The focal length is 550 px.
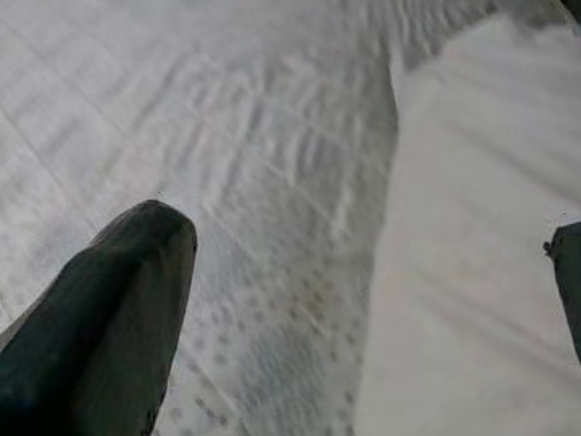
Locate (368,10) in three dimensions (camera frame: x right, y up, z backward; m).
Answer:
(0.139, 0.369, -0.953)

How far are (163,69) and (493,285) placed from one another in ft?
2.15

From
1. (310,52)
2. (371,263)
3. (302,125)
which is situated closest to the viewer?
(371,263)

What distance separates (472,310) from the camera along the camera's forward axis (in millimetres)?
283

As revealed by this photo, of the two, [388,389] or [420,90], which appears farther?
[420,90]

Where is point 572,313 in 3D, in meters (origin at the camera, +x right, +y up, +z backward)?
(0.050, -0.017, -0.094)

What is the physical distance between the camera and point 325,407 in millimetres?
390

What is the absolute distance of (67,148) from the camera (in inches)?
25.98

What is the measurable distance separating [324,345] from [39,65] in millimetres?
662

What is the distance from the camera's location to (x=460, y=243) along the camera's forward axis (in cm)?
31.9

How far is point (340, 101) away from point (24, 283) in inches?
16.91

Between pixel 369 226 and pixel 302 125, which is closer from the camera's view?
pixel 369 226

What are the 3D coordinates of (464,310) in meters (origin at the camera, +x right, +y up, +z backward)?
(0.093, -0.049, -0.285)

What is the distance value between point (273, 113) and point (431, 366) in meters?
0.48

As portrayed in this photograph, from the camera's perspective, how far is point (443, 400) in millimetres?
260

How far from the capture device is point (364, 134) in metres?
0.66

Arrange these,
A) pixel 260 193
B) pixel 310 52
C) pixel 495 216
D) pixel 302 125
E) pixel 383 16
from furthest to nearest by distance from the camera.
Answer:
pixel 383 16
pixel 310 52
pixel 302 125
pixel 260 193
pixel 495 216

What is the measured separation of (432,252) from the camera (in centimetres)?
32.7

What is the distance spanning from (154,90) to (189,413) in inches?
19.63

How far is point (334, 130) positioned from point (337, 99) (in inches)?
3.00

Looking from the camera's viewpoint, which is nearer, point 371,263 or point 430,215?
point 430,215

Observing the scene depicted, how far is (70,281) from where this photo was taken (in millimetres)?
71

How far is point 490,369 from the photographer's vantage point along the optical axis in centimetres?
25.6
